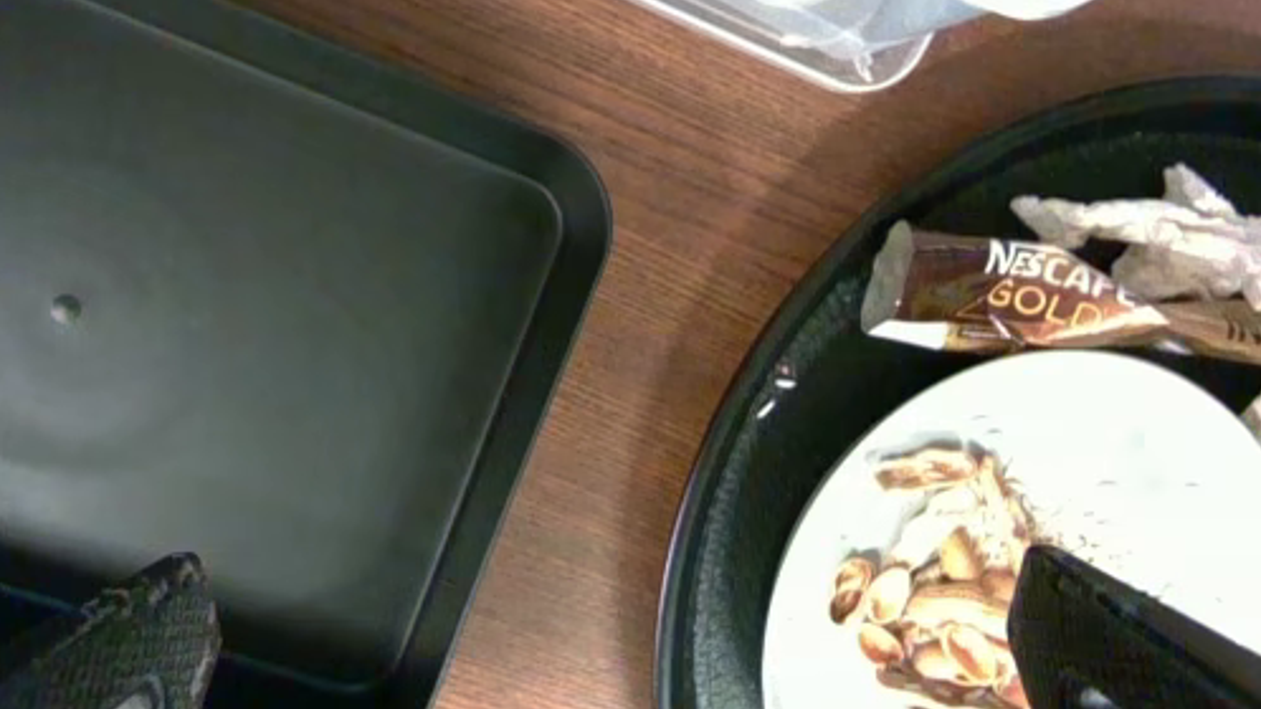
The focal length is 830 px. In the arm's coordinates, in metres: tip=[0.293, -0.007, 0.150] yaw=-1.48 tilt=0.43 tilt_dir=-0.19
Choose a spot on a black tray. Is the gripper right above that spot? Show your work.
Black tray: pixel (188, 355)
Spot straight below the gripper: (554, 398)
Error right in the image ≈ -0.106 m
Error up in the image ≈ 0.012 m
Image right, in the arm's axes = (cos(yaw), sin(yaw)) = (cos(-1.48), sin(-1.48)) = (0.091, -0.996)
Image up, in the arm's axes = (-sin(yaw), cos(yaw)) = (0.996, 0.091)
Move = error right × image right + error up × image up = -0.106 × (0.091, -0.996) + 0.012 × (0.996, 0.091) = (0.002, 0.107) m
Goal = tip + move = (0.293, -0.007) + (0.002, 0.107) = (0.295, 0.100) m
Length of the move = √(0.002² + 0.107²) = 0.107 m
Lined up (within 0.02 m)? 0.107 ≥ 0.02, so no
